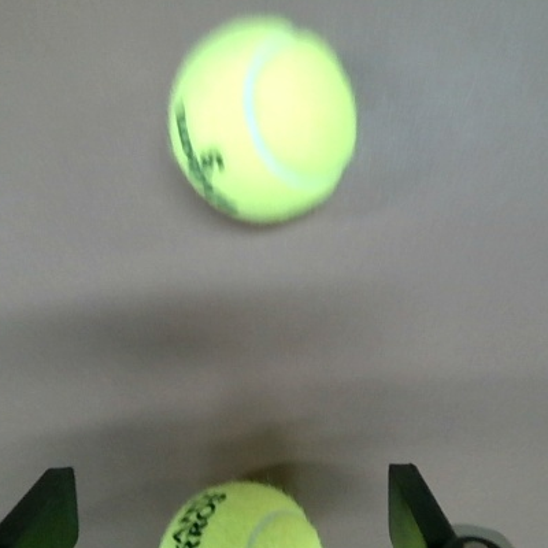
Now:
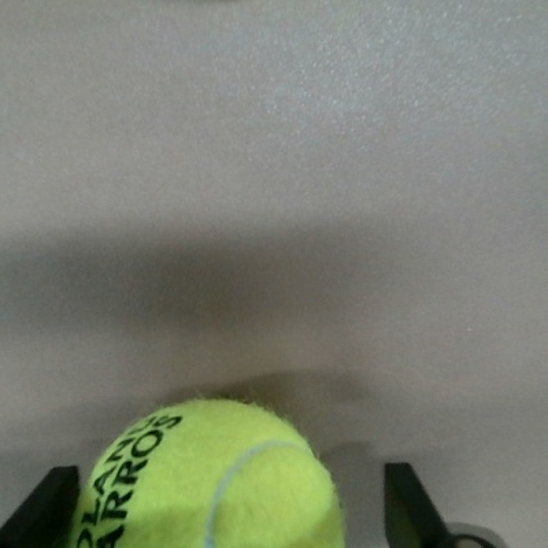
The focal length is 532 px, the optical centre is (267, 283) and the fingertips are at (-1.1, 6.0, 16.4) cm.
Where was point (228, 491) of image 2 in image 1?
[255, 540]
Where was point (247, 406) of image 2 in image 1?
[265, 487]
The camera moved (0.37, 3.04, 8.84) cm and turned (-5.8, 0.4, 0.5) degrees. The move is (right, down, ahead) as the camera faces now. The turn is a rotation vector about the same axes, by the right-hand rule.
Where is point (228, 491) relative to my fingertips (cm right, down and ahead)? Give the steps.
Match in image 1: (255, 540)
Lens distortion: small
Corrected for the turn = (255, 540) rotated by (5.8, -0.4, -0.5) degrees = (254, 477)
Shift in x = 254 - 228 = 26 px
Pixels from centre = 254 - 267 = -13 px
Depth = (focal length * move right - pixels from centre * move ahead) / shift = (532 * 0.37 - (-13) * 8.84) / 26 = (196.84 - (-114.92)) / 26 = 311.76 / 26 = 12.0 cm
Right of the camera = (x - centre x) * depth / focal length = (228 - 267) * 12.0 / 532 = -0.9 cm
Down from the camera = (y - centre y) * depth / focal length = (491 - 283) * 12.0 / 532 = 4.7 cm
From the fingertips = (right, down, depth) - fingertips = (-0.9, 4.7, 12.0) - (-1.1, 6.0, 16.4) = (0.2, -1.3, -4.4) cm
If I closed now, would that point be between the fingertips? maybe
